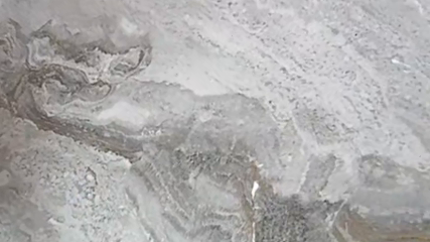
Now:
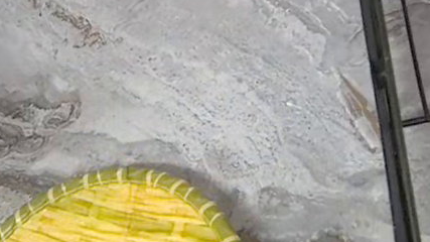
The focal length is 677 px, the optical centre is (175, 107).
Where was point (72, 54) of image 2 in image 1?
out of view
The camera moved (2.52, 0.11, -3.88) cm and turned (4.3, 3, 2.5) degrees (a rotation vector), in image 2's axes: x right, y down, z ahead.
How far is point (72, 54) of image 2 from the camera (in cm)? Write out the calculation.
Match in image 1: out of view, so can't triangulate
Estimated depth ≈ 47.4 cm
